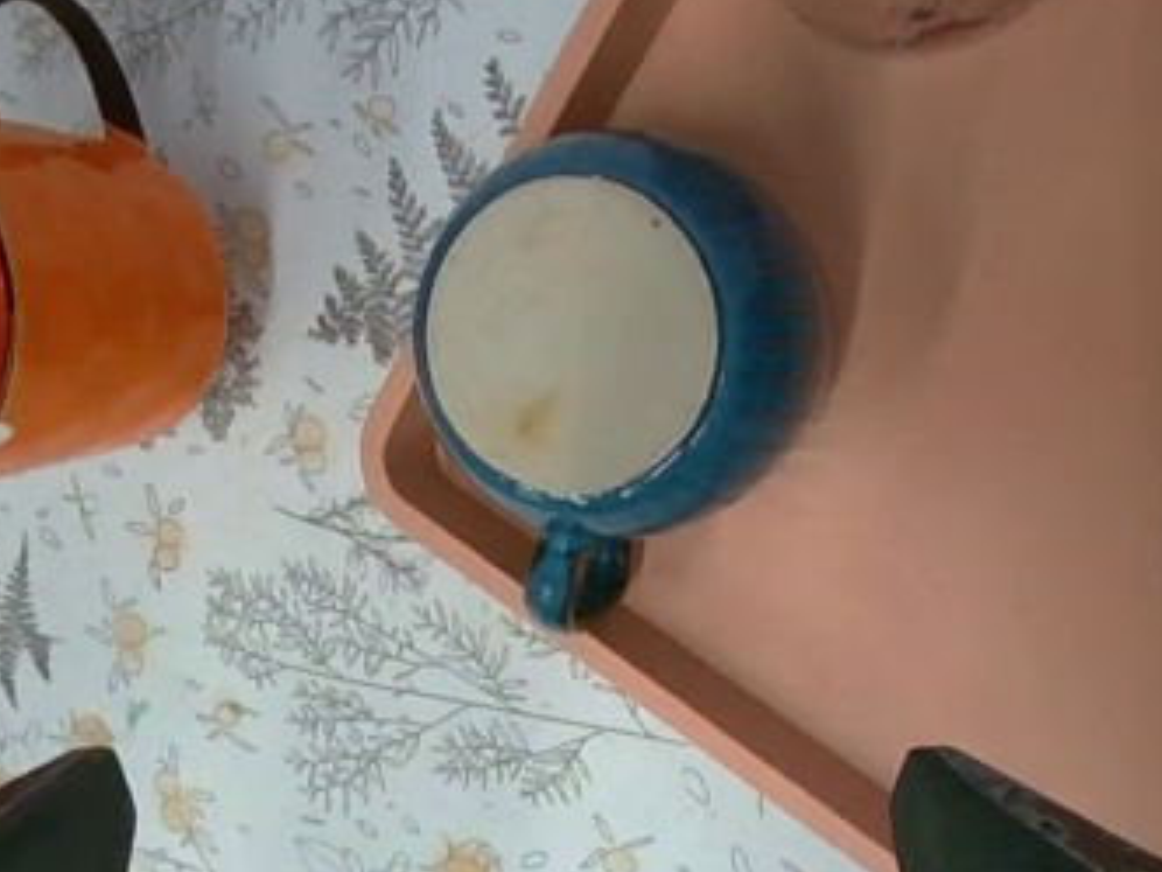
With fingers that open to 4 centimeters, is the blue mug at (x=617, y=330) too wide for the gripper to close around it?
yes
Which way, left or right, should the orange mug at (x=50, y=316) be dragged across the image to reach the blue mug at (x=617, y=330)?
right
